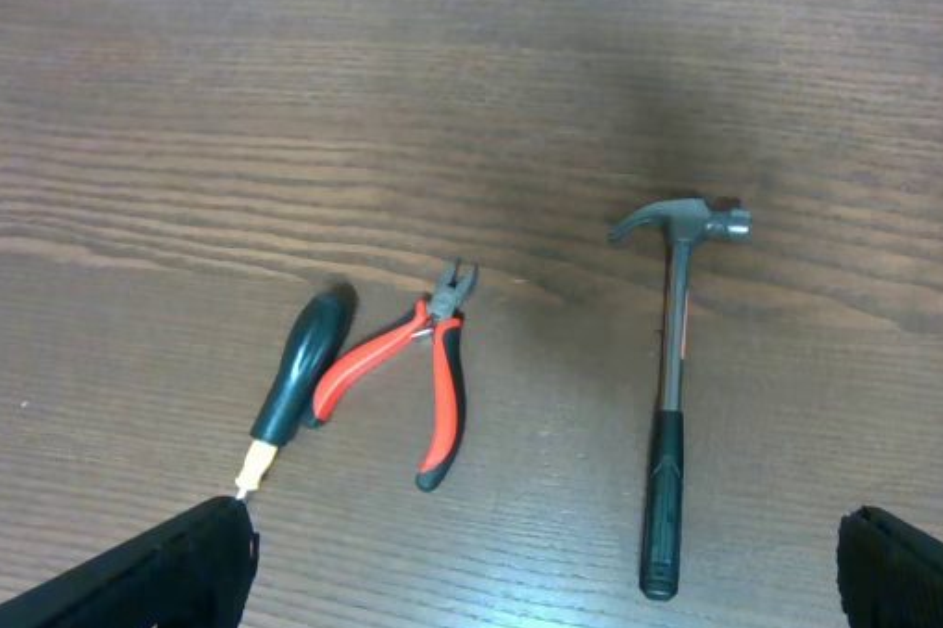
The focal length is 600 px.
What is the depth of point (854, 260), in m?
0.291
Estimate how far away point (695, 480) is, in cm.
27.7
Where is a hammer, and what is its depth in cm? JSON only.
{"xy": [690, 221], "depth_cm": 29.0}
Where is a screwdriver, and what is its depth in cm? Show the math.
Position in the image: (315, 339)
Edges: (269, 465), (337, 293)
Apparent span = √((337 - 269)² + (465 - 293)²) = 185 px
True span ≈ 9.1 cm
Depth = focal length · true span / apparent span = 600 · 9.1 / 185 = 29.5 cm
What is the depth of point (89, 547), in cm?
29.5
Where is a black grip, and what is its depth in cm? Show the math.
Position in the image: (666, 462)
Edges: (658, 599), (666, 412)
Apparent span = √((666 - 658)² + (599 - 412)²) = 187 px
True span ≈ 8.1 cm
Depth = focal length · true span / apparent span = 600 · 8.1 / 187 = 26.0 cm
